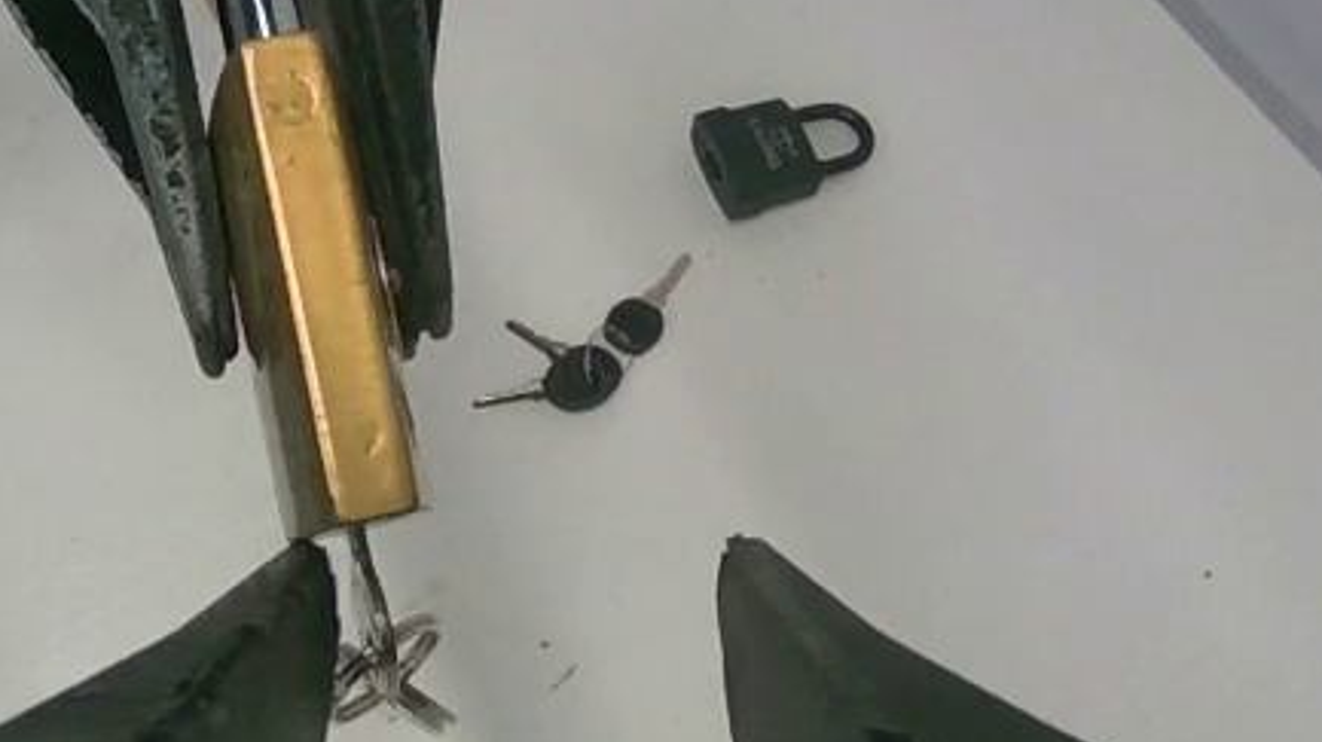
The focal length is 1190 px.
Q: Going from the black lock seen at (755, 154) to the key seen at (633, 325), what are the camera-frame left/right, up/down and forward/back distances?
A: 6.1 centimetres to the left / 8.6 centimetres down / 1.7 centimetres back
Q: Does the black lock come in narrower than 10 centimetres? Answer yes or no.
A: yes
